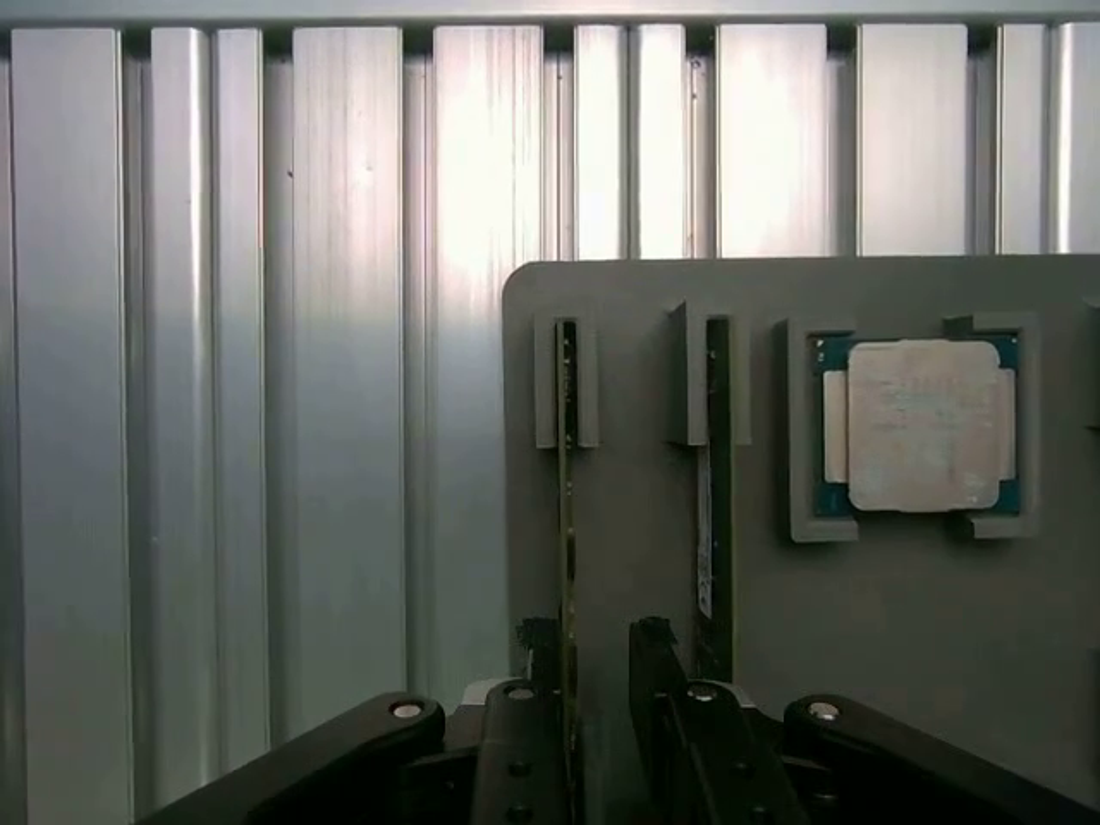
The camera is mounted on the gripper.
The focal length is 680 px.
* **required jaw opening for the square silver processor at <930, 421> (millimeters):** 43
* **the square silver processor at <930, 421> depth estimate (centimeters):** 16.9
